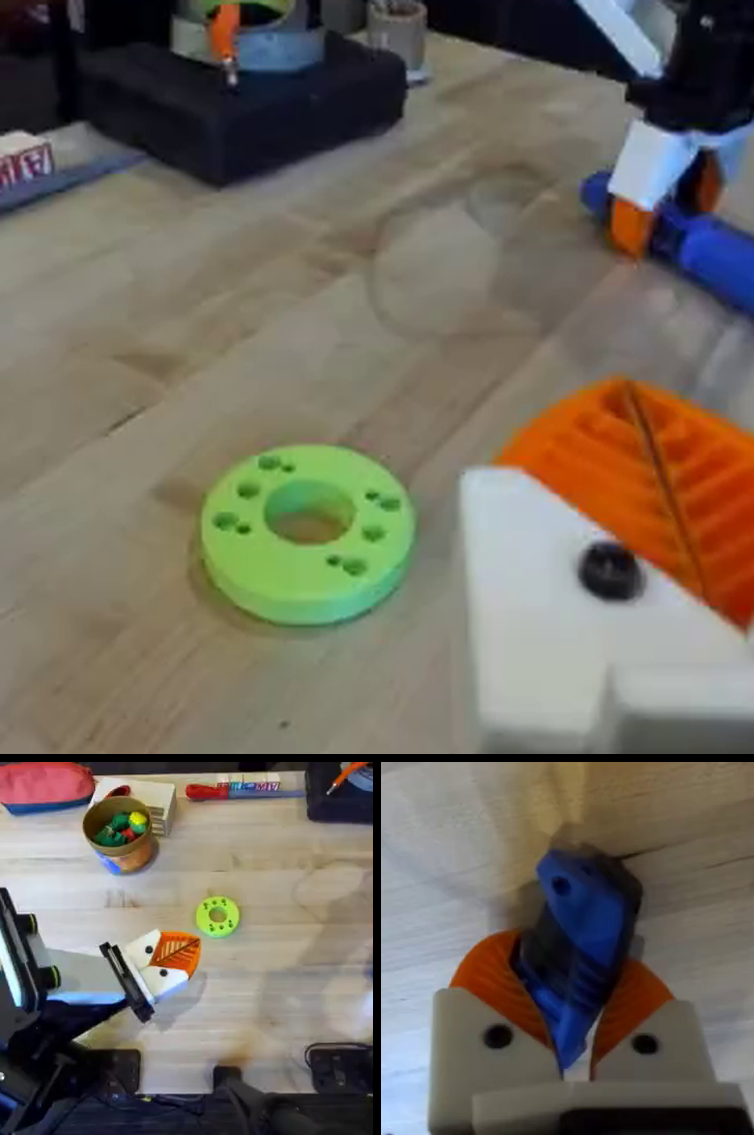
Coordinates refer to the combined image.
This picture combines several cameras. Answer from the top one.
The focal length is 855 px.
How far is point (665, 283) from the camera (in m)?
0.595
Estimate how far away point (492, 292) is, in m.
0.562
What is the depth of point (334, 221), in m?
0.621
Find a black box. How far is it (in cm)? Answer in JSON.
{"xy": [240, 93], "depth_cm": 64.5}
